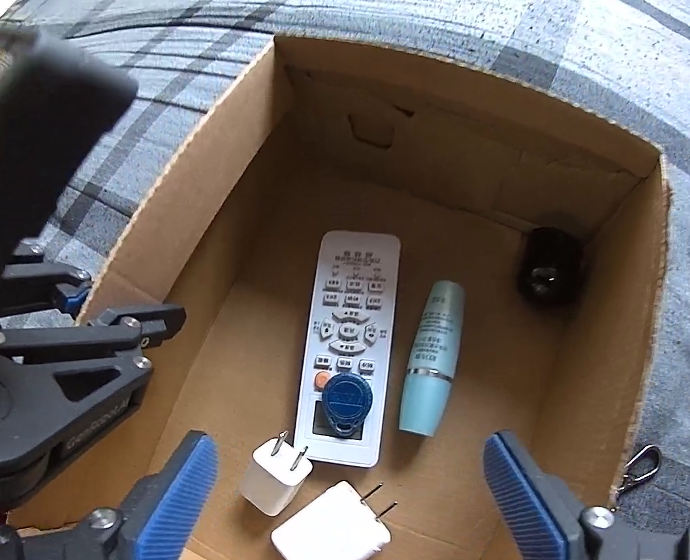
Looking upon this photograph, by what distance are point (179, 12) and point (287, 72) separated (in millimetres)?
384

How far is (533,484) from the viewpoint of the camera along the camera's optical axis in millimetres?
76

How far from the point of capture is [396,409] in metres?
0.22

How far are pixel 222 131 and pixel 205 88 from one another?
0.22 meters

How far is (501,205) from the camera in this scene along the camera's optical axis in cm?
24.1

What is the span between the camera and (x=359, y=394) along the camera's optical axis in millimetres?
201

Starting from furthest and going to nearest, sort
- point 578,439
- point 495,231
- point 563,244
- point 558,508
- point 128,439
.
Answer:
point 495,231, point 563,244, point 128,439, point 578,439, point 558,508

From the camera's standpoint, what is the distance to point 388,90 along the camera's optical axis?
8.04 inches

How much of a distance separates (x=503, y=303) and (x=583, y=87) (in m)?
0.24

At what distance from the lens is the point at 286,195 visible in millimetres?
276

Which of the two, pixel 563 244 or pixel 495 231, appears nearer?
pixel 563 244

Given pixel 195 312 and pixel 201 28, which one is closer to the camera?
pixel 195 312

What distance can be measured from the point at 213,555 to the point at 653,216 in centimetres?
30.0

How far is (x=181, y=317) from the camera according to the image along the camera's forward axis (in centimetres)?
18.7

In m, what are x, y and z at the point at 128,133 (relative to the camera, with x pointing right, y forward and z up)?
(-0.214, 0.342, 0.152)

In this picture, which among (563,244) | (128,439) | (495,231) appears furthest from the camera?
(495,231)

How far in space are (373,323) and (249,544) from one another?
0.498 feet

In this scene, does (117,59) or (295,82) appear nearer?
(295,82)

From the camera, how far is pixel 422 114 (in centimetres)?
20.9

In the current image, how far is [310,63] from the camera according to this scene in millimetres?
206

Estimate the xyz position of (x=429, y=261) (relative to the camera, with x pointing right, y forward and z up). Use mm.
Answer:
(53, 249, 12)

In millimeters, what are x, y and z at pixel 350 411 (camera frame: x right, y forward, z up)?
(3, 201, -68)

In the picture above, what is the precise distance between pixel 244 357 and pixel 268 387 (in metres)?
0.03
